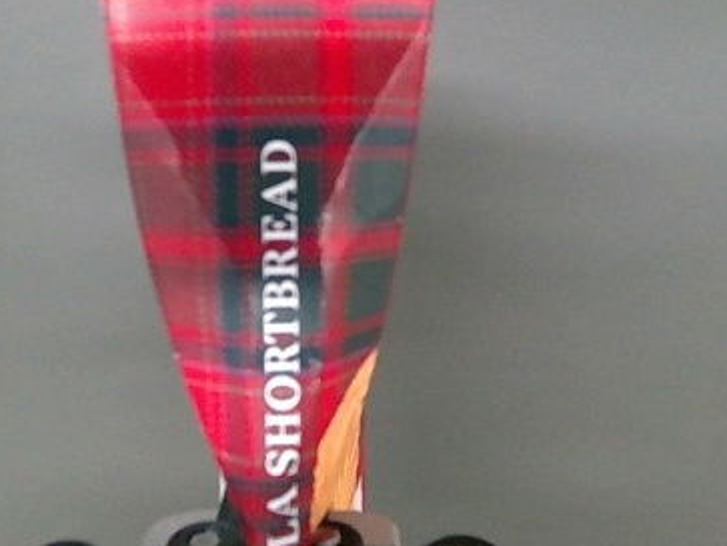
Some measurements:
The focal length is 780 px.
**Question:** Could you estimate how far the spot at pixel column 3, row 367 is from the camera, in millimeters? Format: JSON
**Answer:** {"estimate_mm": 418}

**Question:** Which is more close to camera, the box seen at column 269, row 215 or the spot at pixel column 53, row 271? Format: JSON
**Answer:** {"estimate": "box seen at column 269, row 215"}

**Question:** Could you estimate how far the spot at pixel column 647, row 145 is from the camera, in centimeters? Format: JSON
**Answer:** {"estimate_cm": 41.2}

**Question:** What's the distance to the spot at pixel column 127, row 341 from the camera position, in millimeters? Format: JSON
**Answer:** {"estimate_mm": 420}

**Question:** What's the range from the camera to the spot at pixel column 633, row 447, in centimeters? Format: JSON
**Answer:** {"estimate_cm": 47.4}

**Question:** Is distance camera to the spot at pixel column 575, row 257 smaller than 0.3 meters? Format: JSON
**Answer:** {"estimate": false}

